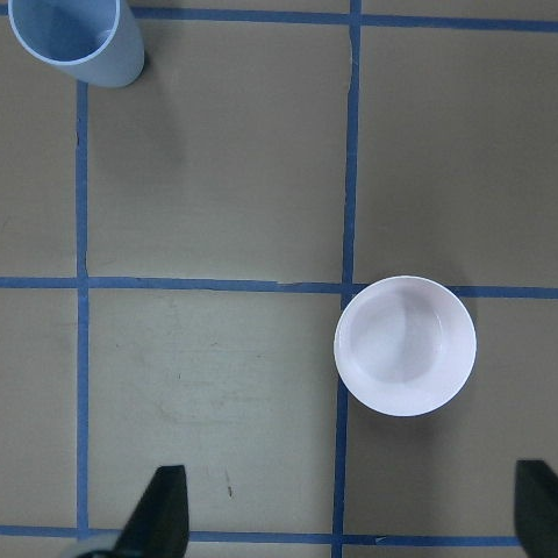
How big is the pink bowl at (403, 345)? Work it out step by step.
Real size ≈ 12.2 cm
Edge pixels: (341, 378), (468, 314)
Size in pixels = √((468 - 341)² + (378 - 314)²) = 142 px
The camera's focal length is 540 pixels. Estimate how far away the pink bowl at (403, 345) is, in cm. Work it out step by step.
Distance from the camera = focal length × real size / size in pixels = 540 × 12.2 / 142 = 46.4 cm
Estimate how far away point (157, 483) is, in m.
0.14
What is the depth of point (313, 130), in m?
0.48
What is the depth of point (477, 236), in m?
0.49
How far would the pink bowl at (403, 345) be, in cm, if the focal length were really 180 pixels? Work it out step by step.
Distance from the camera = focal length × real size / size in pixels = 180 × 12.2 / 142 = 15.5 cm
